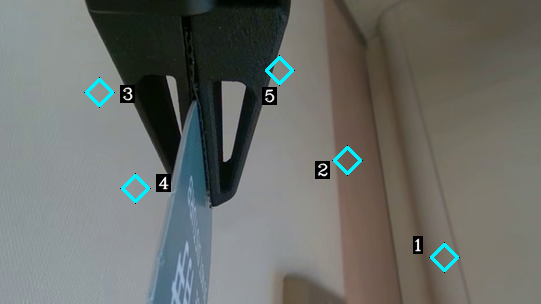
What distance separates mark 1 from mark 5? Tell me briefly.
I get 16.9 inches.

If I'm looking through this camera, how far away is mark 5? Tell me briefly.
Estimated at 17.0 inches.

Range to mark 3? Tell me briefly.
Somewhere near 8.0 inches.

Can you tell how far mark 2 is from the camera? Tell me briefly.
Its depth is about 25.4 inches.

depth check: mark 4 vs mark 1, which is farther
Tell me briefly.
Looks like mark 1.

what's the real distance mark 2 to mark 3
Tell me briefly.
Somewhere around 19.7 inches.

